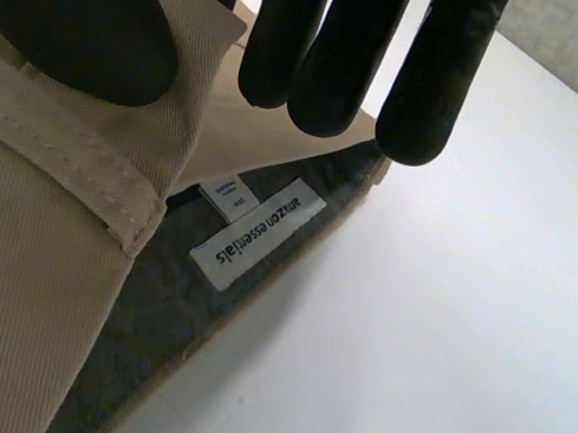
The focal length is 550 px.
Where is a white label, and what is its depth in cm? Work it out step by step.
Position in the image: (252, 236)
Edge pixels: (247, 215), (272, 248)
Size in pixels = √((272 - 247)² + (248 - 215)²) = 41 px
Physical size ≈ 1.6 cm
Depth = focal length · physical size / size in pixels = 550 · 1.6 / 41 = 21.5 cm
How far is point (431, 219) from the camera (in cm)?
26.8
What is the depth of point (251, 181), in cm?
22.2
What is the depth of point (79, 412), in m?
0.14
